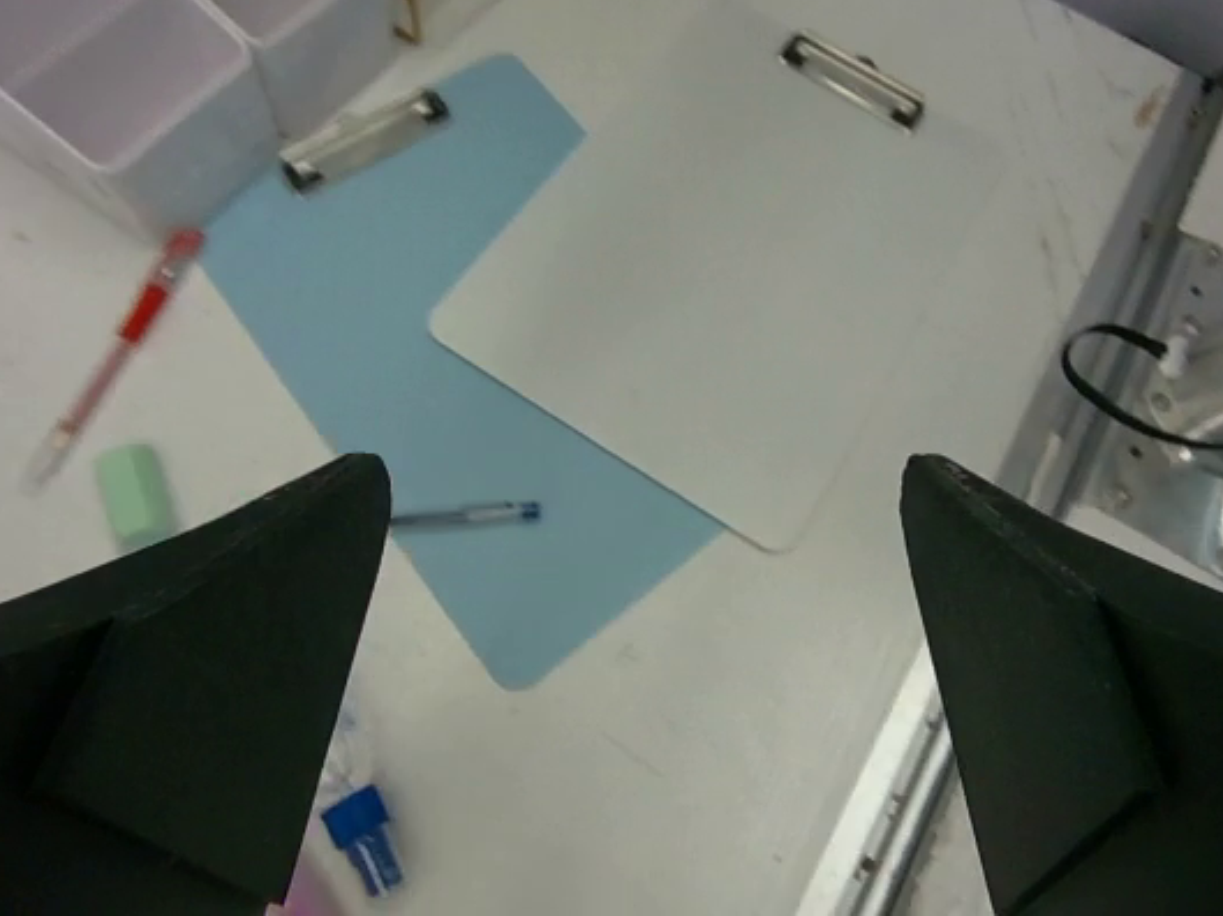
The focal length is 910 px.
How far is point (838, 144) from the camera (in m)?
0.552
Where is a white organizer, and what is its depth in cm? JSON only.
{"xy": [72, 42], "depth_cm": 40.1}
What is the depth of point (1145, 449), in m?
0.475
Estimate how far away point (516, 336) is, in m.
0.469
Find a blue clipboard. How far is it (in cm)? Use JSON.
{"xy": [334, 278], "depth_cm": 46.9}
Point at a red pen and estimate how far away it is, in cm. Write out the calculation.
Position in the image: (179, 250)
Endpoints: (31, 483), (193, 232)
Span in pixels = sqrt((193 - 31)**2 + (483 - 232)**2) = 299 px
Physical span ~ 14.2 cm
Distance = focal length * physical span / span in pixels = 910 * 14.2 / 299 = 43.2 cm
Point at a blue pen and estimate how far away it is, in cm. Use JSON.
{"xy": [482, 512], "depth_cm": 42.5}
